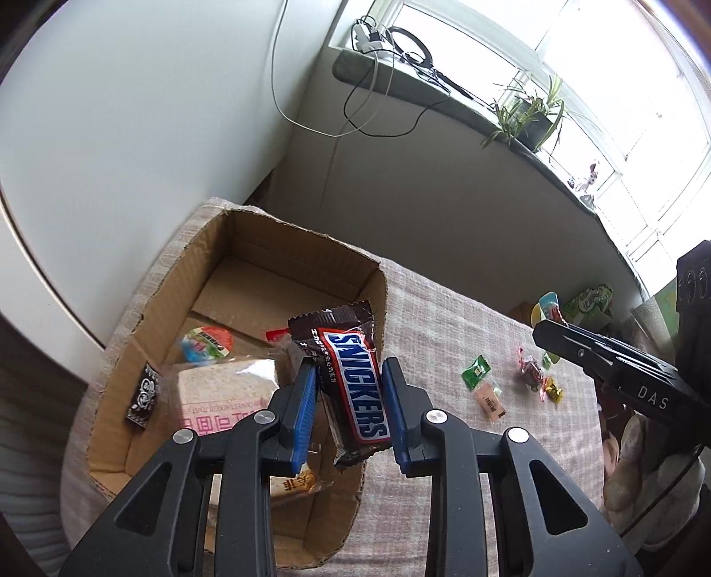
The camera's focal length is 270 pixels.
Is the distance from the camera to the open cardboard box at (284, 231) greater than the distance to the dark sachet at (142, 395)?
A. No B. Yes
B. Yes
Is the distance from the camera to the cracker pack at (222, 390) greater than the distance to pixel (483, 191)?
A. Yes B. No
B. No
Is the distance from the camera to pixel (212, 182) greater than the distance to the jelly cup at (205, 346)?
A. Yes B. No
A. Yes
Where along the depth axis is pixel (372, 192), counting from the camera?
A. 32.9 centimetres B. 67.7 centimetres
B. 67.7 centimetres
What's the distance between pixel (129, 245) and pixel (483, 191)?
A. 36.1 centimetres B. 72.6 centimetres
B. 72.6 centimetres
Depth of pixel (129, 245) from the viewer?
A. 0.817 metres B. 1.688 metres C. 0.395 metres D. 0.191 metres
D. 0.191 metres
